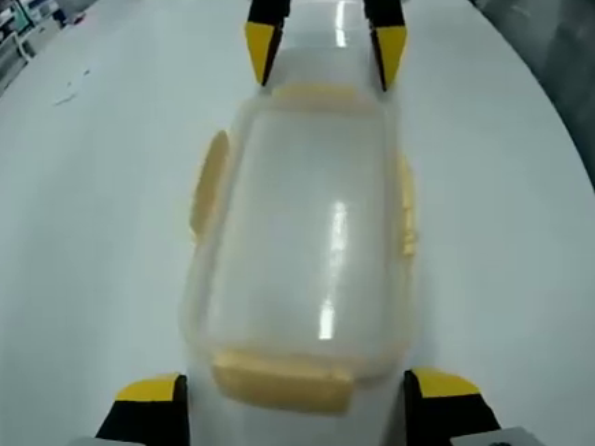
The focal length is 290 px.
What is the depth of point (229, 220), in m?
0.166
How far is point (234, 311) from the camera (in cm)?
14.5
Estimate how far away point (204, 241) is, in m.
0.162
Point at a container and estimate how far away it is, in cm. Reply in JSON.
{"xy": [297, 308], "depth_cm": 14.3}
